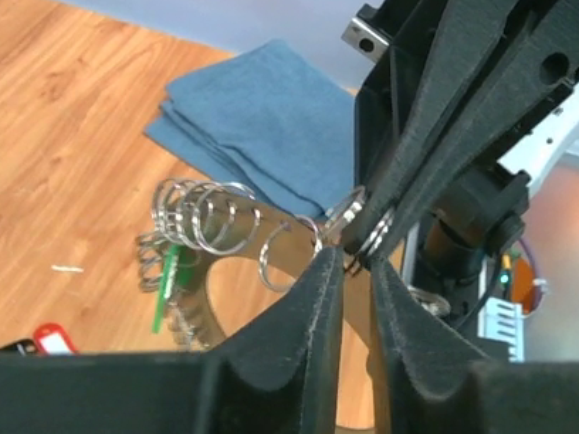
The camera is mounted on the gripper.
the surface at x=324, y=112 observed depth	67.7 cm.
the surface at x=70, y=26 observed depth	74.0 cm.
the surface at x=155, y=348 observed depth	47.8 cm.
